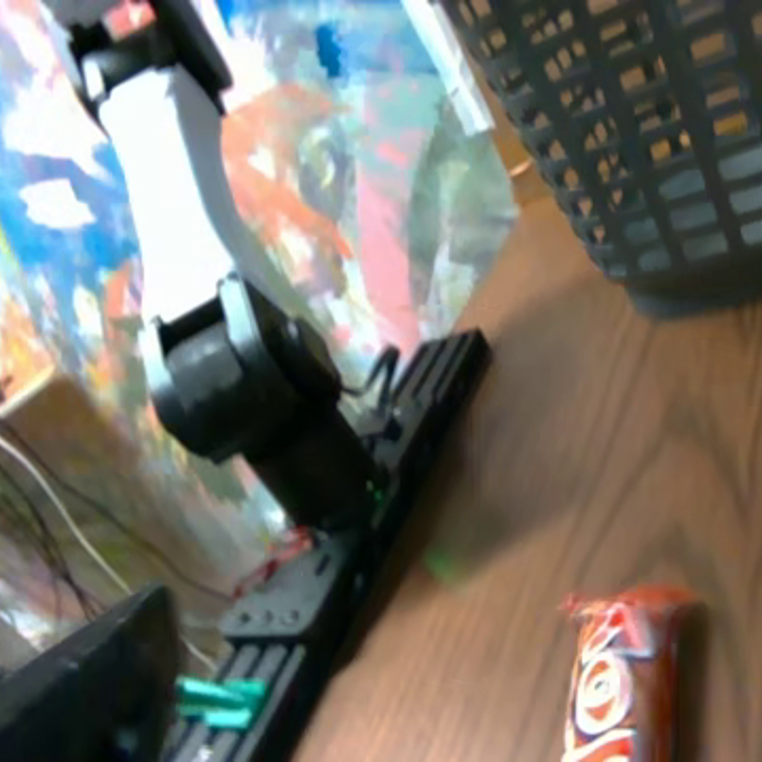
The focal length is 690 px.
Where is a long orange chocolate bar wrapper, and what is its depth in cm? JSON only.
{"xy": [621, 708], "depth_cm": 24.2}
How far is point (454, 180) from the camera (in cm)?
91.9
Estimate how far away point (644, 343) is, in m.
0.470
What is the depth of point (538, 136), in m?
0.422
